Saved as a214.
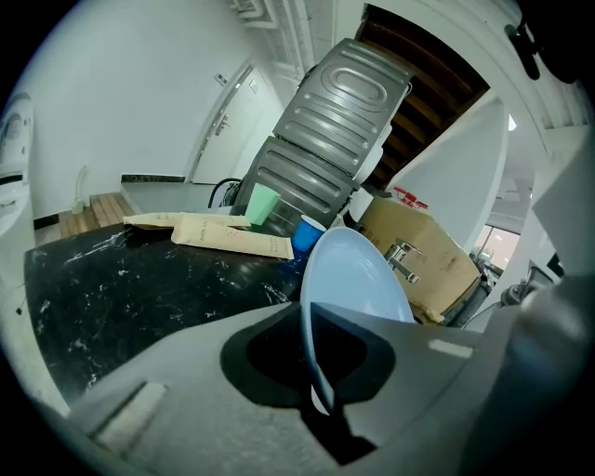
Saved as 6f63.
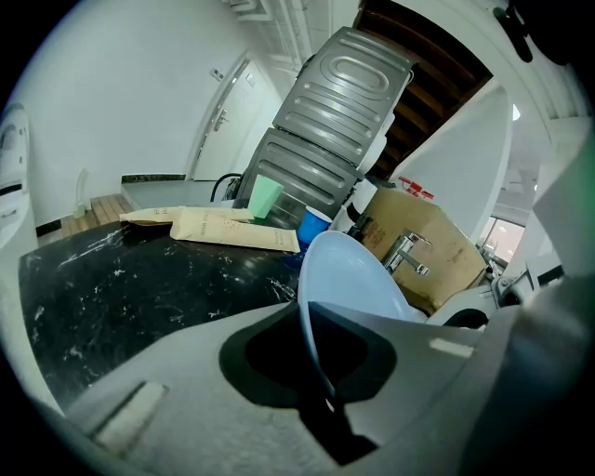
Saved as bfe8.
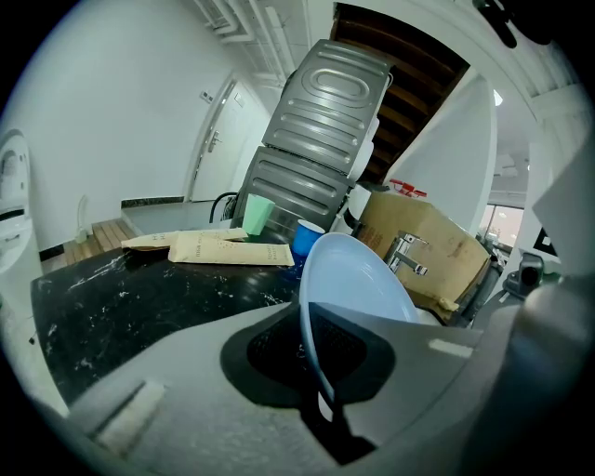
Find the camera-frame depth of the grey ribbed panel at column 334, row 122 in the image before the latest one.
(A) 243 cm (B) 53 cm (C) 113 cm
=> (B) 53 cm
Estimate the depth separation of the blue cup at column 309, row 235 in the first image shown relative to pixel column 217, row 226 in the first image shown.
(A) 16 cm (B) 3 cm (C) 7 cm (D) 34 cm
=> (A) 16 cm
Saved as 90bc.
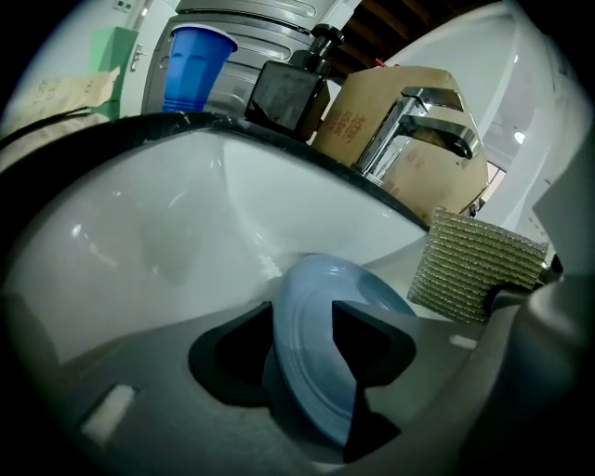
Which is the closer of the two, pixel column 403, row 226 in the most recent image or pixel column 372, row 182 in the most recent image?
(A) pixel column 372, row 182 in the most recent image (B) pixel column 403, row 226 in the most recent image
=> (A) pixel column 372, row 182 in the most recent image
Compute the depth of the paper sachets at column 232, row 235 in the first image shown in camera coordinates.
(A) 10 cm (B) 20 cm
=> (B) 20 cm
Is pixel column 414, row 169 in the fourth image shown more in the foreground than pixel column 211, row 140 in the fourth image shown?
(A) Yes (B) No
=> (B) No
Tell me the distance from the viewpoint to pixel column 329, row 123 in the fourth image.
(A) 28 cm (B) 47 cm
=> (B) 47 cm
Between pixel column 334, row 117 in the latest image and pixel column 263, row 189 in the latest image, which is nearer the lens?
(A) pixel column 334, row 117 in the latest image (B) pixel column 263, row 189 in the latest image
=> (B) pixel column 263, row 189 in the latest image
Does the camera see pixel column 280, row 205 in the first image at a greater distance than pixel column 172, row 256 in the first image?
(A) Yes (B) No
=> (A) Yes
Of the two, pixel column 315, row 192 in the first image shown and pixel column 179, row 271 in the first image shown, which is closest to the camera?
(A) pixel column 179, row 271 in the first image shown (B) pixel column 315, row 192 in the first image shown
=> (A) pixel column 179, row 271 in the first image shown
